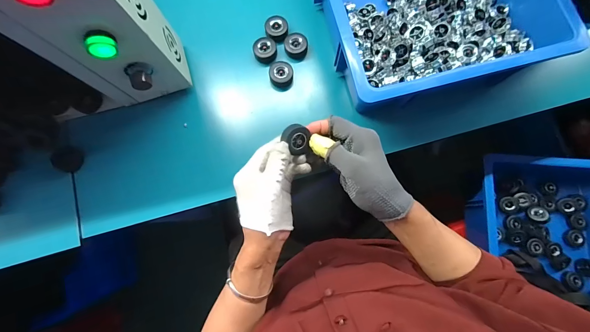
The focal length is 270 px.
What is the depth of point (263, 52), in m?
0.43
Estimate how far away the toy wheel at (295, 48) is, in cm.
44.3
